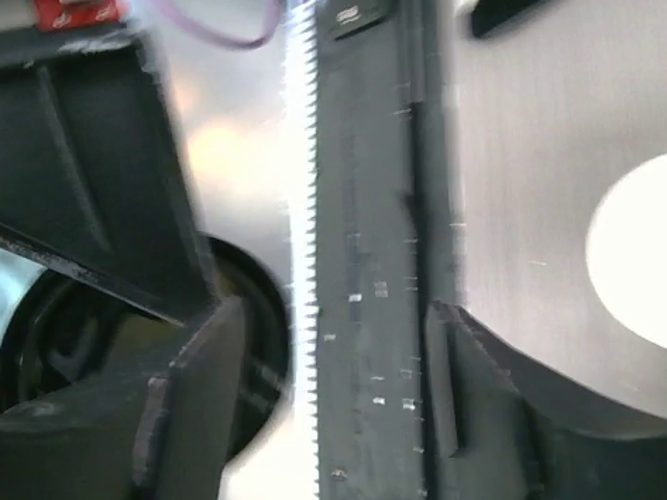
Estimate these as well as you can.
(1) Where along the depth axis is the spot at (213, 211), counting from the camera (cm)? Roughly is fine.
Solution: 61
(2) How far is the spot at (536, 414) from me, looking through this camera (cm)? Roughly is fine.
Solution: 7
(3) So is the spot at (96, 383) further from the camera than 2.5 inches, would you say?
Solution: yes
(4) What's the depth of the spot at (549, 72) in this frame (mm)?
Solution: 374
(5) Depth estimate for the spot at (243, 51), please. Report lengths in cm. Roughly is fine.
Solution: 60
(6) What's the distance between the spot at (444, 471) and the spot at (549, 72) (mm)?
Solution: 298
